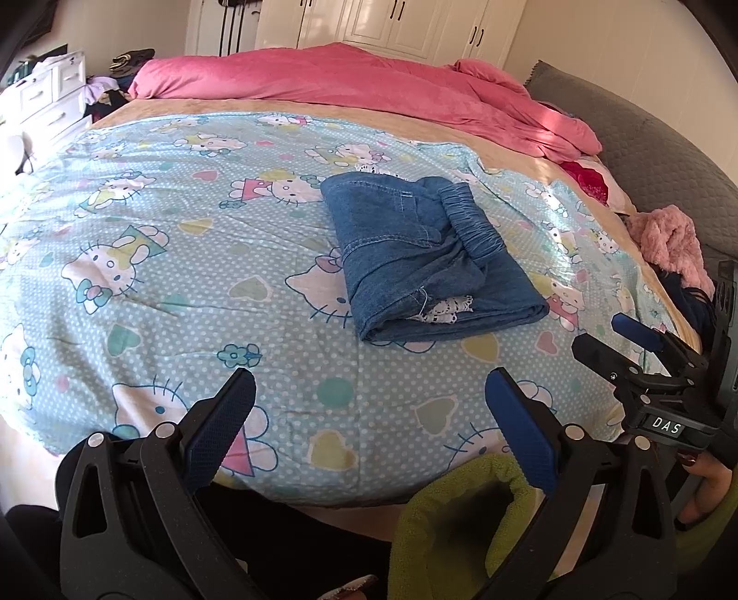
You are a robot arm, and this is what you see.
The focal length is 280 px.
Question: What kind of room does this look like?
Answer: A bedroom

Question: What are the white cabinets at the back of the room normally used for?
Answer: Storing clothes and belongings

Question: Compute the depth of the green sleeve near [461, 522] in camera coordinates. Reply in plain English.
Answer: The green sleeve near [461, 522] is at a depth of 145 millimeters.

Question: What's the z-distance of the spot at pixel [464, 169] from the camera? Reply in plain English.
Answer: The camera sees the spot at pixel [464, 169] at a depth of 492 millimeters.

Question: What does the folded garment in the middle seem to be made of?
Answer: Blue denim

